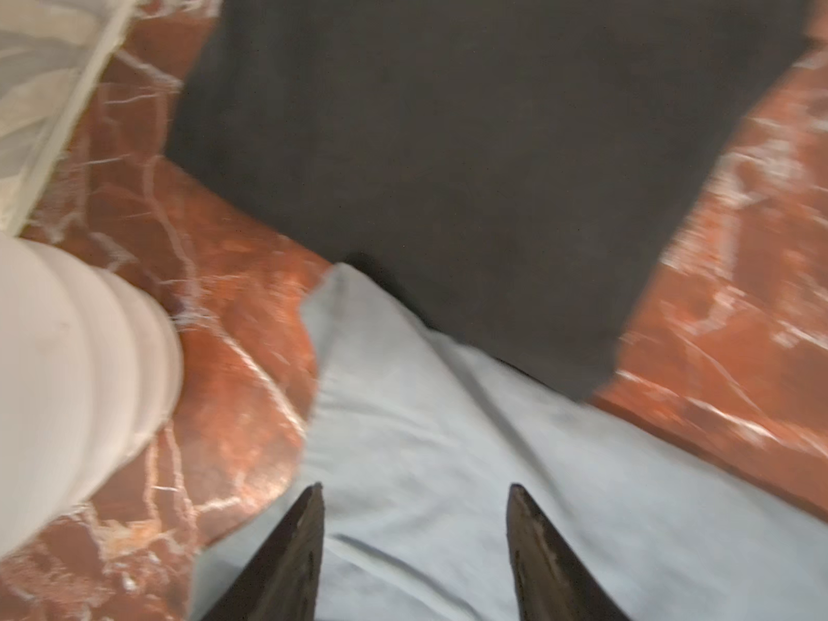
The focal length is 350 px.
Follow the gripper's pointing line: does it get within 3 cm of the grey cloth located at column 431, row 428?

No

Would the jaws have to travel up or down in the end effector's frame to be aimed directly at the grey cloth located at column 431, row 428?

down

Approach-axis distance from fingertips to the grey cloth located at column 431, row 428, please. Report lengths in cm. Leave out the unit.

6.8

